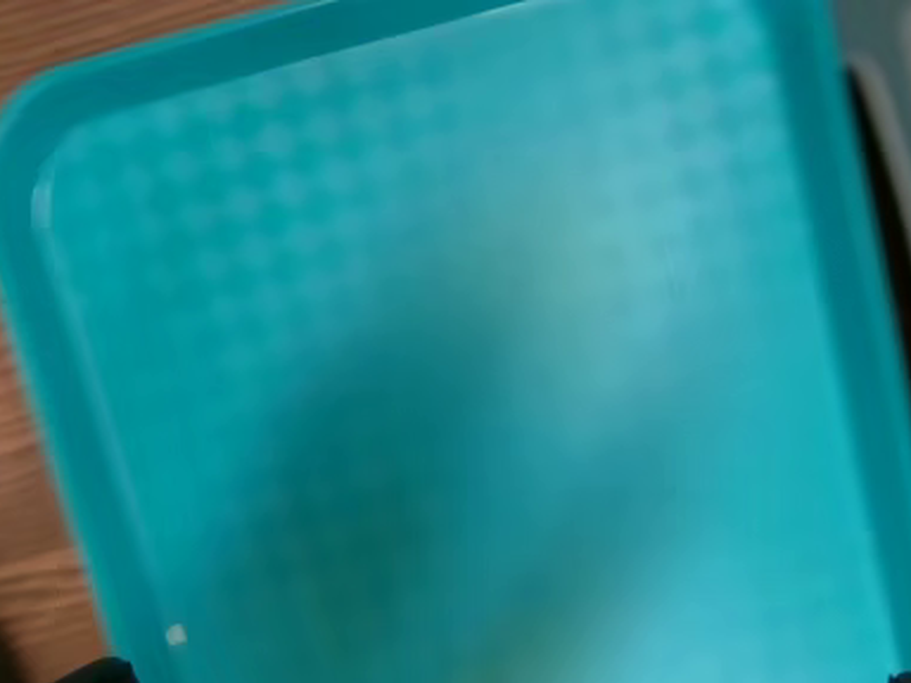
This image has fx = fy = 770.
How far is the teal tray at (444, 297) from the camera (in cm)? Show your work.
Physical size ≈ 30.3 cm
Edge pixels: (76, 531), (899, 367)
Apparent size = √((899 − 76)² + (531 − 367)²) = 839 px
Depth = focal length × physical size ÷ apparent size = 770 × 30.3 ÷ 839 = 27.8 cm
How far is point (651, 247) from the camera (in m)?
0.280
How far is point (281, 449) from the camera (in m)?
0.289
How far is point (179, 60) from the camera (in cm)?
26.5
